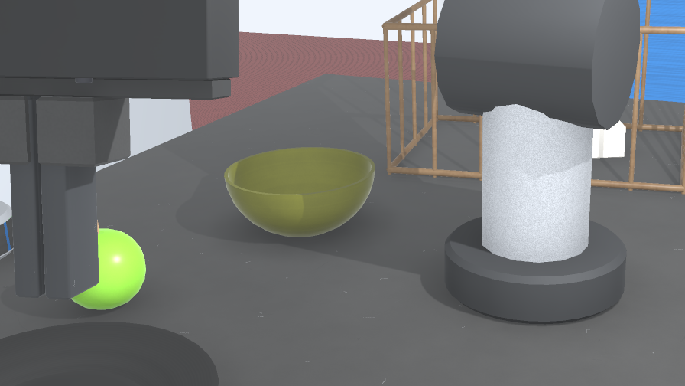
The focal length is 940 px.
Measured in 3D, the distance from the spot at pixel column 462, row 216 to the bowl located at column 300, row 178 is 15.2cm.
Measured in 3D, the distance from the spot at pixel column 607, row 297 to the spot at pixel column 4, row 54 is 46.6cm.
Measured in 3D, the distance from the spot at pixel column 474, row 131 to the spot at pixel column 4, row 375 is 62.7cm.
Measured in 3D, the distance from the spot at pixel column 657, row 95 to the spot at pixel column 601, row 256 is 159.4cm.
